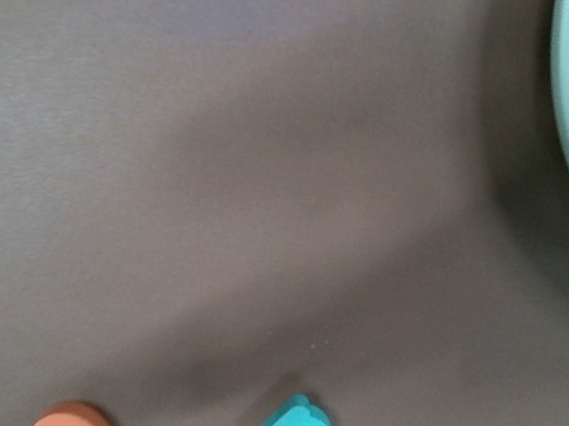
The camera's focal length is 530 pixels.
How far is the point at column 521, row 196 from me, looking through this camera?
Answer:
18.1cm
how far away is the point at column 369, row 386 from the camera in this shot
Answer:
19.1cm
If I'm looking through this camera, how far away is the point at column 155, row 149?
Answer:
17.1cm
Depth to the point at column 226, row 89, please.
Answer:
16.9cm
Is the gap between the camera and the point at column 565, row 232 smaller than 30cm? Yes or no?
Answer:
Yes
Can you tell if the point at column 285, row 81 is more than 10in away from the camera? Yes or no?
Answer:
No
